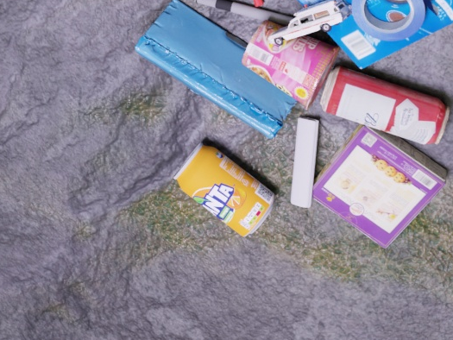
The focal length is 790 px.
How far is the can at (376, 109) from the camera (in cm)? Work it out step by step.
Opposite edges: (324, 86), (445, 127)
Actual span across the line of sight ≈ 17.5 cm
Span in the image = √((445 − 324)² + (127 − 86)²) = 128 px
Depth = focal length × actual span ÷ span in the image = 790 × 17.5 ÷ 128 = 108.0 cm
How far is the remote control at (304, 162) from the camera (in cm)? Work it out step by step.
Opposite edges: (309, 116), (300, 207)
Actual span across the line of sight ≈ 13.2 cm
Span in the image = √((309 − 300)² + (207 − 116)²) = 91 px
Depth = focal length × actual span ÷ span in the image = 790 × 13.2 ÷ 91 = 114.6 cm
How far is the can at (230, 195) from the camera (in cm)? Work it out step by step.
Opposite edges: (186, 159), (264, 220)
Actual span across the line of sight ≈ 14.8 cm
Span in the image = √((264 − 186)² + (220 − 159)²) = 99 px
Depth = focal length × actual span ÷ span in the image = 790 × 14.8 ÷ 99 = 118.1 cm
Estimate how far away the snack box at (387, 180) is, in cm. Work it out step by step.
Opposite edges: (337, 152), (420, 211)
Actual span across the line of sight ≈ 14.7 cm
Span in the image = √((420 − 337)² + (211 − 152)²) = 102 px
Depth = focal length × actual span ÷ span in the image = 790 × 14.7 ÷ 102 = 113.9 cm
